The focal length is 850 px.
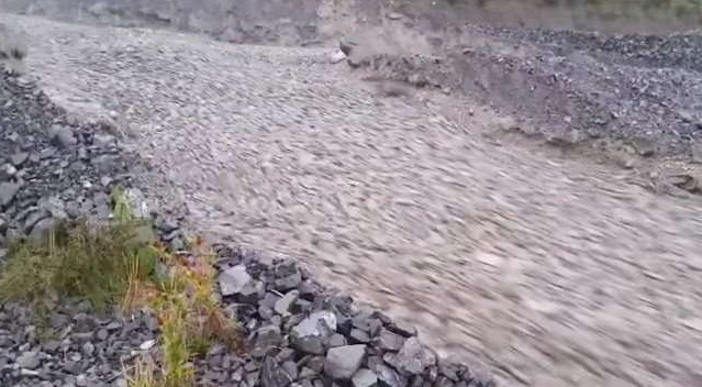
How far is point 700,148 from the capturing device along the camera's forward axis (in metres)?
8.88

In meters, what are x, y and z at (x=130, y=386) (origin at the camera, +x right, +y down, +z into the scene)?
(-1.14, 1.00, 4.43)

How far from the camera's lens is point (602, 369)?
4872 mm

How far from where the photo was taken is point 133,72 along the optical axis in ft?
29.3

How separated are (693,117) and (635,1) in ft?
52.0

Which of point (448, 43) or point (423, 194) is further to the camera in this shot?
point (448, 43)

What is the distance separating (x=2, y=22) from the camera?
35.8 ft

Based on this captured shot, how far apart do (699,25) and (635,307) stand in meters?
19.8

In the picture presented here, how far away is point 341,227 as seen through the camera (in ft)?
20.8

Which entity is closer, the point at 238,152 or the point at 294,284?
the point at 294,284

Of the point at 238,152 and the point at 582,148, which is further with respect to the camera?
the point at 582,148

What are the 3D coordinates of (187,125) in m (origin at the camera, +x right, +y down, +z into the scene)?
(-1.50, -0.62, 7.77)

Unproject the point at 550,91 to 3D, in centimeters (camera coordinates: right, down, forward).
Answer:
(238, -121, 1008)

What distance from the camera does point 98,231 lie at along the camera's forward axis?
18.1 ft

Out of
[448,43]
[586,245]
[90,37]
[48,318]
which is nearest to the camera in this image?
[48,318]

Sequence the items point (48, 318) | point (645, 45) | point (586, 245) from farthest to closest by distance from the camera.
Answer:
point (645, 45), point (586, 245), point (48, 318)

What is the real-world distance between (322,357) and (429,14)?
14960 millimetres

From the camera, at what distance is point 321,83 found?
393 inches

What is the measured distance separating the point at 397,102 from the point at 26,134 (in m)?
4.19

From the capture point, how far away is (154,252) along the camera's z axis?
5413 millimetres

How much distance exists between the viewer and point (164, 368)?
4.50 metres

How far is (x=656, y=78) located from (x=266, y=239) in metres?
7.50

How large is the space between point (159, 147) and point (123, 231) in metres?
1.80
